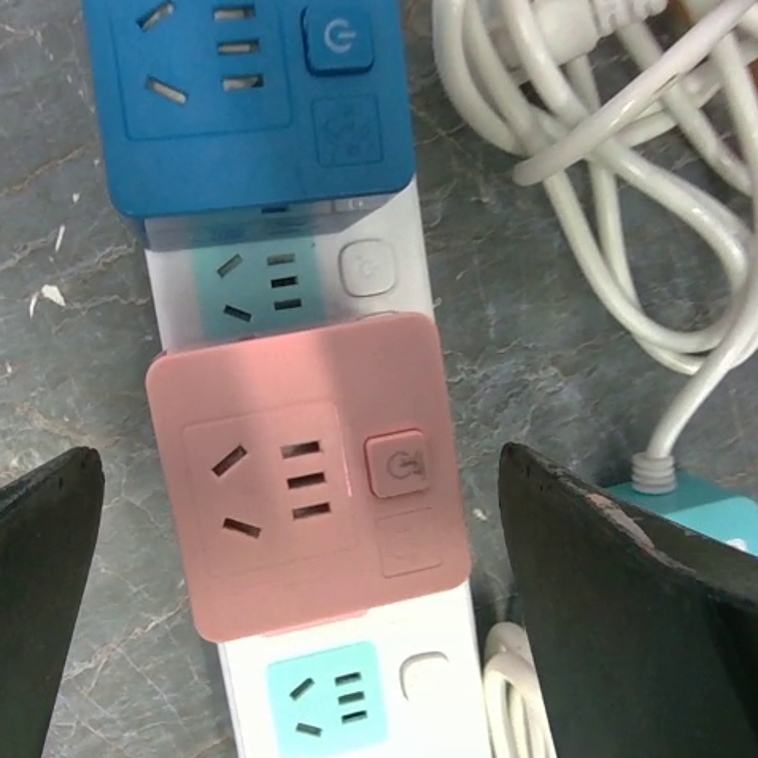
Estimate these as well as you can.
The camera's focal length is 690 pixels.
(1) The blue cube adapter at (x=242, y=91) should sit in the middle of the final image. Trimming is not allowed, only adding canvas: which side, left or right?
Solution: left
(2) If I add a logo on one half, which half makes it overlap the blue cube adapter at (x=242, y=91), left or right?
Solution: left
